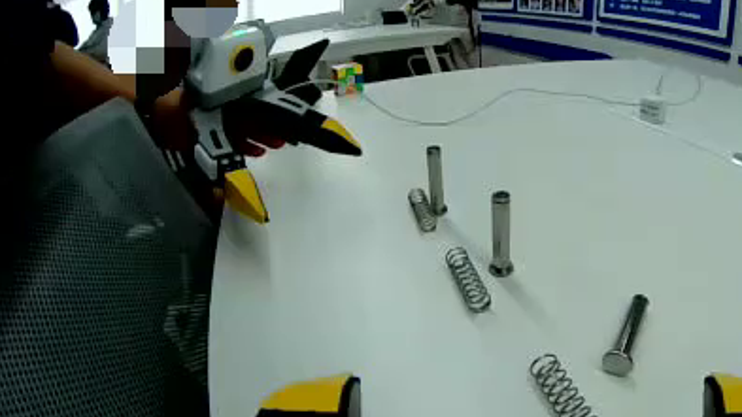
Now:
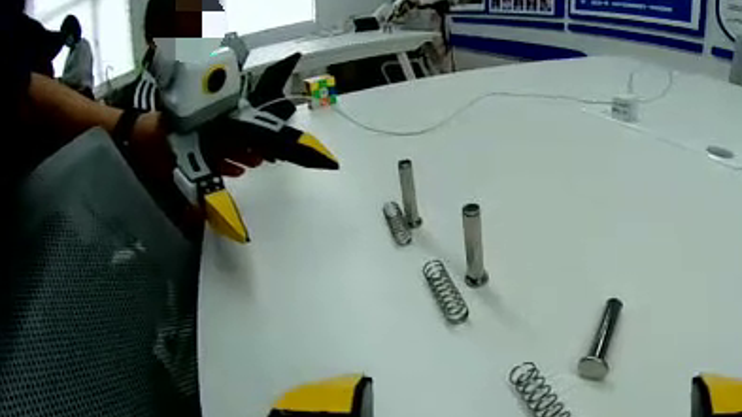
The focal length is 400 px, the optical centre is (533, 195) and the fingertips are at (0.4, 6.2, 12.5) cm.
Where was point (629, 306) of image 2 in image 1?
[653, 303]
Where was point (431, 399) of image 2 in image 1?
[447, 388]
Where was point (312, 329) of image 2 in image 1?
[327, 313]
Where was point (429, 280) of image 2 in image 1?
[452, 267]
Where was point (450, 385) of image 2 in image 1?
[468, 375]
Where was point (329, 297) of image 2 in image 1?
[347, 281]
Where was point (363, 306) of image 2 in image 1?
[382, 292]
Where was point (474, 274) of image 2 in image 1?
[500, 263]
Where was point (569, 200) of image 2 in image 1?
[595, 197]
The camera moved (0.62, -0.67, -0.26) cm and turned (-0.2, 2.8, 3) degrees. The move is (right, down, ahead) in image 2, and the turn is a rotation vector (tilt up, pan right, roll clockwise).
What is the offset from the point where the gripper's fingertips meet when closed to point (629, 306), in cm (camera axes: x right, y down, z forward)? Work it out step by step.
Match in image 1: (653, 303)
Lens distortion: too large to triangulate
Estimated depth ≈ 24.6 cm
Right of the camera ≈ 6.2 cm
Down from the camera ≈ 7.2 cm
Offset = (right, down, depth) − fingertips = (6.2, 7.2, 24.6) − (0.4, 6.2, 12.5) = (5.8, 1.0, 12.1) cm
If I closed now, would that point be between the fingertips? no
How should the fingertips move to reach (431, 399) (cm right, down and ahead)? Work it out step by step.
Match in image 1: (447, 388)
Lens distortion: too large to triangulate
Estimated depth ≈ 18.2 cm
Right of the camera ≈ -5.3 cm
Down from the camera ≈ 10.5 cm
Offset = (right, down, depth) − fingertips = (-5.3, 10.5, 18.2) − (0.4, 6.2, 12.5) = (-5.7, 4.3, 5.7) cm
If I closed now, would that point be between the fingertips? no
